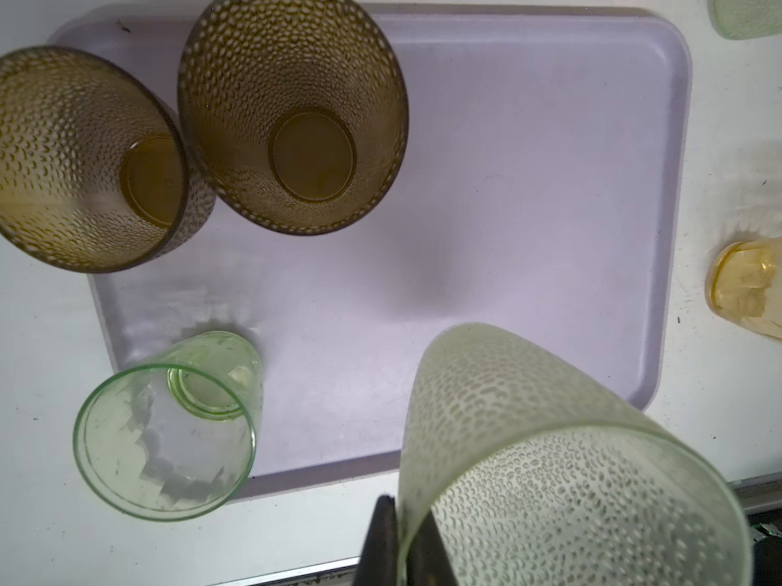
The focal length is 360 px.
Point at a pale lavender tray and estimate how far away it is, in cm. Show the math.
Position in the image: (519, 227)
Opposite edges: (98, 308), (680, 166)
Span in the image = √((680 − 98)² + (308 − 166)²) = 599 px
Actual span ≈ 38.9 cm
Depth = focal length × actual span ÷ span in the image = 360 × 38.9 ÷ 599 = 23.4 cm
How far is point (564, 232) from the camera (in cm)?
25.4
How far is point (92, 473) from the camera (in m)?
0.16
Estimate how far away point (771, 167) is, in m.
0.28
